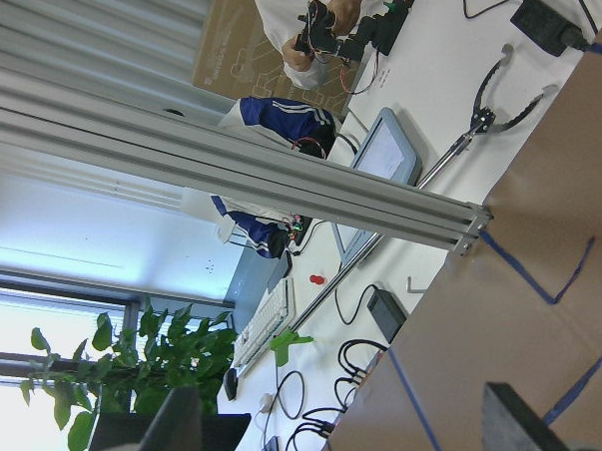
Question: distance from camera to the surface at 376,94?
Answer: The surface at 376,94 sits about 43.0 inches away.

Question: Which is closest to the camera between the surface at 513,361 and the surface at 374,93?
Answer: That would be the surface at 513,361.

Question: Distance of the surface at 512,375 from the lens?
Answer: Roughly 19.8 inches from the viewpoint.

